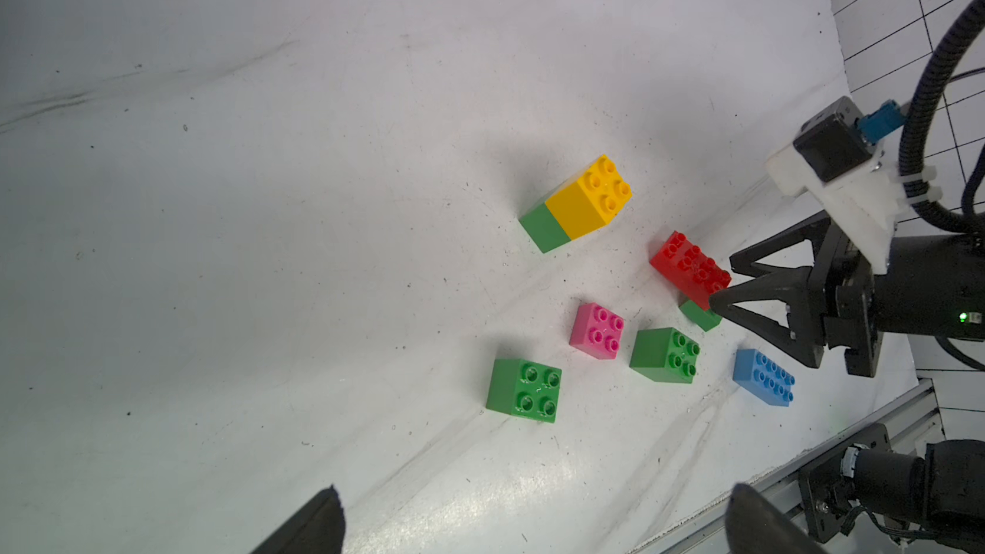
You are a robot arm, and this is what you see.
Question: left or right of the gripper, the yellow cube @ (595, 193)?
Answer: right

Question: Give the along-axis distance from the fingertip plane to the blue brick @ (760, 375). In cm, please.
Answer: 23.4 cm

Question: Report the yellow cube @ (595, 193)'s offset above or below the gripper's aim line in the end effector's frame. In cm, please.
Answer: up: 2.2 cm

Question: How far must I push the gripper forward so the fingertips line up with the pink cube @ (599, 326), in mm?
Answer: 188 mm

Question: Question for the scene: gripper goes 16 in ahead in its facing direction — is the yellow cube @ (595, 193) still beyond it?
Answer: no

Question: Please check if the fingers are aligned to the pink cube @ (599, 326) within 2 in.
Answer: no

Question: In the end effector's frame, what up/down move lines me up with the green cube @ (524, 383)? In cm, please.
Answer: down: 7.3 cm

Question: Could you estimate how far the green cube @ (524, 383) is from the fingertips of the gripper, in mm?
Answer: 144 mm

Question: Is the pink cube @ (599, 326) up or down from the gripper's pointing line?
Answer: down

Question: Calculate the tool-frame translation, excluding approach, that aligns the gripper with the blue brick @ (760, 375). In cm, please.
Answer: right: 22.8 cm and down: 15.8 cm

